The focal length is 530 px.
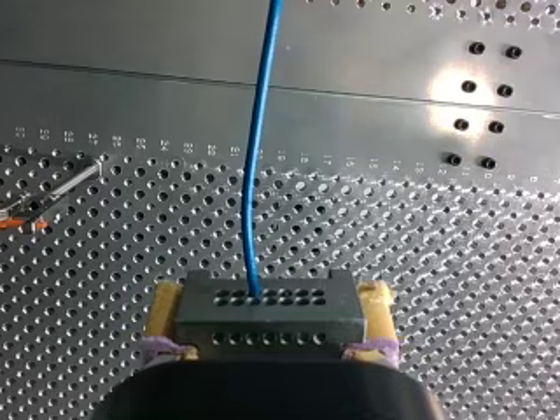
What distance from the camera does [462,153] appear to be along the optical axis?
45.7 cm

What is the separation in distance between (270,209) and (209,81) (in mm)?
120

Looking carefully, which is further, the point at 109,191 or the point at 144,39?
the point at 109,191

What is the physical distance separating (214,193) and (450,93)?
0.21m

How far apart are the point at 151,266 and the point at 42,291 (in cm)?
10.3

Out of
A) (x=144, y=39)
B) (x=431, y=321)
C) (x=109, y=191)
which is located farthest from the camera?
(x=431, y=321)

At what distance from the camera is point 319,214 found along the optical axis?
468mm

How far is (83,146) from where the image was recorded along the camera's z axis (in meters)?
0.44

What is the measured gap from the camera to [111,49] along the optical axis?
42.2 cm

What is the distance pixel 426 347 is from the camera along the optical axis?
0.51m

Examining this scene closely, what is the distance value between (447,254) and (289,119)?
0.620 ft

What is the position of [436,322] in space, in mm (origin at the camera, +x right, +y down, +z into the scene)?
(149, 108, 505)

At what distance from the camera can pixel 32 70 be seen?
0.42m

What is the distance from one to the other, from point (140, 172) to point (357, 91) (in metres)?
0.20

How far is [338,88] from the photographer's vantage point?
43.8 centimetres

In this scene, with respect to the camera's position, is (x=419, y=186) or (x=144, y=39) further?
(x=419, y=186)

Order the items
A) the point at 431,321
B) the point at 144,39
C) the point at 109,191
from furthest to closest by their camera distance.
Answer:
the point at 431,321
the point at 109,191
the point at 144,39

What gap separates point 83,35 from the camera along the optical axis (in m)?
0.42

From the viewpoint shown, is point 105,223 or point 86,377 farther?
point 86,377

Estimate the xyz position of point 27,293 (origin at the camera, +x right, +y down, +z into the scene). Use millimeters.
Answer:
(-233, 77, 479)

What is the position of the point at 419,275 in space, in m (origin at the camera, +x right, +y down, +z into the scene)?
(0.128, 0.061, 0.488)

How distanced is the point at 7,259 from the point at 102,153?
0.13 metres

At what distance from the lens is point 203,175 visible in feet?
1.49
